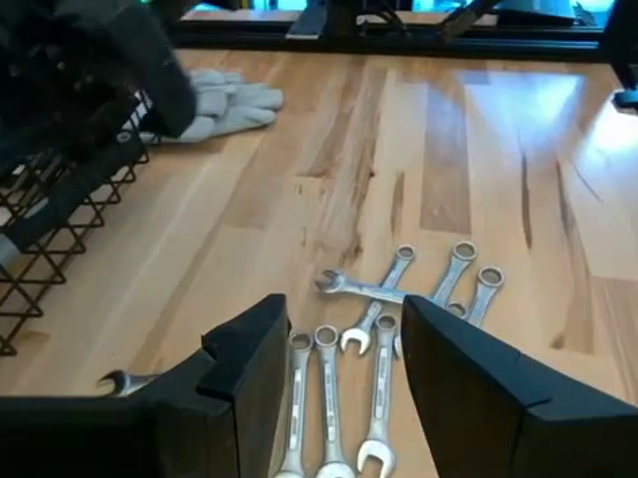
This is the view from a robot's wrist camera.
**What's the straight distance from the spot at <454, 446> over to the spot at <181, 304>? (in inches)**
Around 11.7 in.

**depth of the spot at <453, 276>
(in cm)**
Its depth is about 35.3 cm.

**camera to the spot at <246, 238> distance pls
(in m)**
Roughly 0.394 m from the viewpoint.

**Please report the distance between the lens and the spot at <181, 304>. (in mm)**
343 mm.

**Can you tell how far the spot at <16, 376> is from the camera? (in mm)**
The depth is 300 mm.

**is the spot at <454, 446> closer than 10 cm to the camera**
yes

